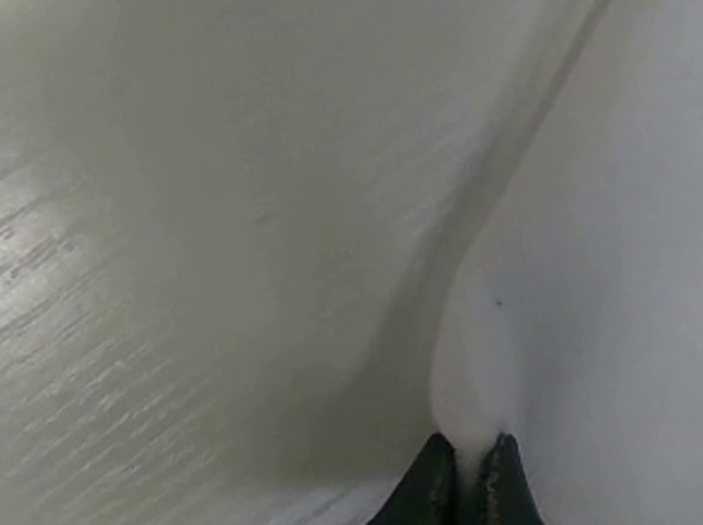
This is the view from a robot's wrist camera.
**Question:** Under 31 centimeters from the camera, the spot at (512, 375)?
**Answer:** Yes.

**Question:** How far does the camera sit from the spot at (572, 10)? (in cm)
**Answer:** ~13.0 centimeters.

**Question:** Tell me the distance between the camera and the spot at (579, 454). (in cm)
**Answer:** ~14.9 centimeters.

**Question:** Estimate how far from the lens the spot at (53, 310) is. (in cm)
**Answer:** ~13.7 centimeters.

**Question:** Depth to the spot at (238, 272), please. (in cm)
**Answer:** ~13.7 centimeters.

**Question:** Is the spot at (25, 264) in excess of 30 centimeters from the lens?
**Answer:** No.

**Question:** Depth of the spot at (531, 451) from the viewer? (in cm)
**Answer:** ~14.8 centimeters.

